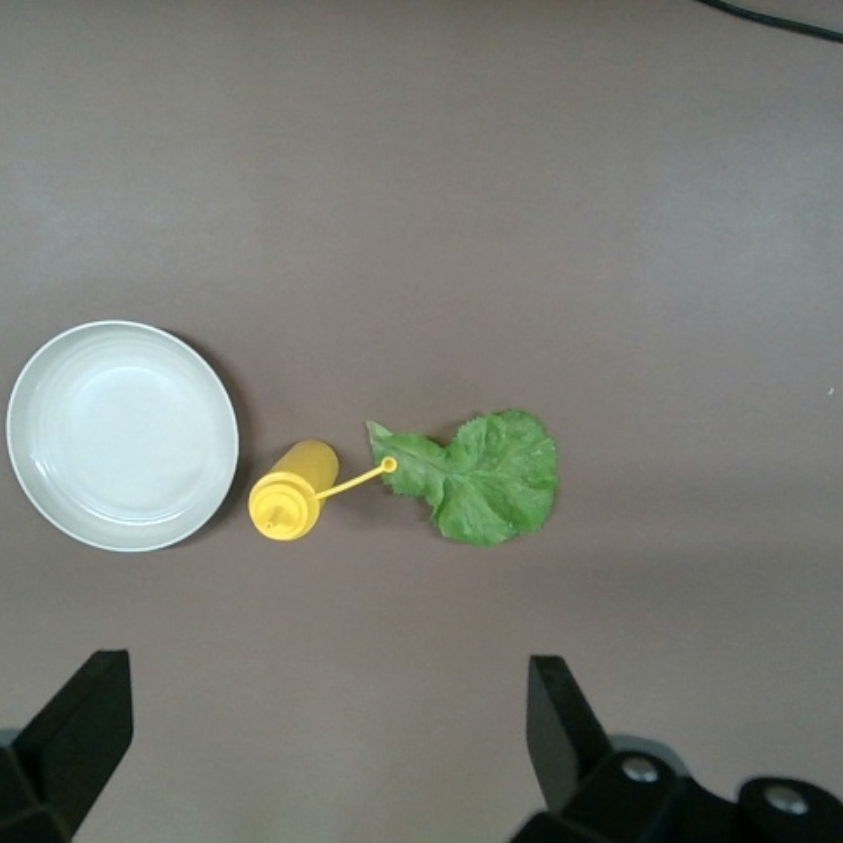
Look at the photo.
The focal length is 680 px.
Q1. does the gripper need to shift right to line up with the lettuce at column 482, row 475
Format: JSON
A1. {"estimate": true}

Q2. In the direction the fingers point, how far is the lettuce at column 482, row 475 ahead of the jaws (metres)? Format: JSON
A2. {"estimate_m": 0.405}

